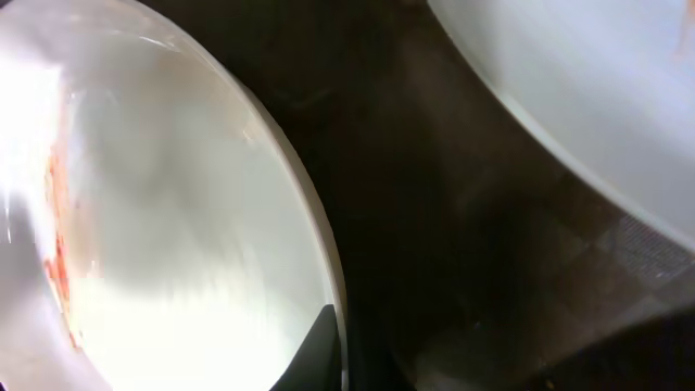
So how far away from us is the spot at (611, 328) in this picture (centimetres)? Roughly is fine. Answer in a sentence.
The spot at (611, 328) is at a depth of 7 centimetres.
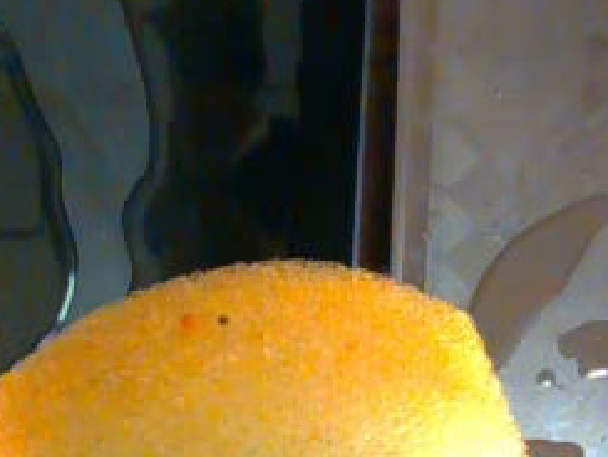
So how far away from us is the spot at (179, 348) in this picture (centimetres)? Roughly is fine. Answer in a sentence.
The spot at (179, 348) is at a depth of 8 centimetres.
